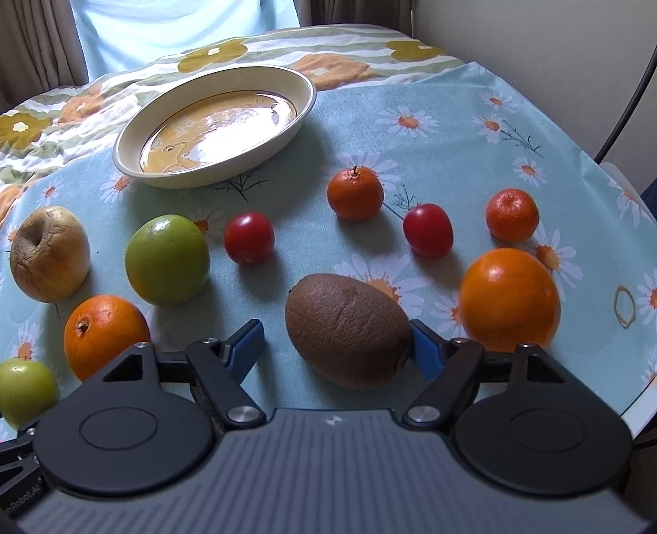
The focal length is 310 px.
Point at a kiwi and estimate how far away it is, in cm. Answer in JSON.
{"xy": [345, 327], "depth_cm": 13.1}
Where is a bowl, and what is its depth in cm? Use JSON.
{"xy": [224, 121], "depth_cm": 28.1}
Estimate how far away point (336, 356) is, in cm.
12.9
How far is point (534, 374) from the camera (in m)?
0.074
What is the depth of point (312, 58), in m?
0.803
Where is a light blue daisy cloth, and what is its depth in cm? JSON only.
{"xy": [452, 139], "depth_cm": 26.5}
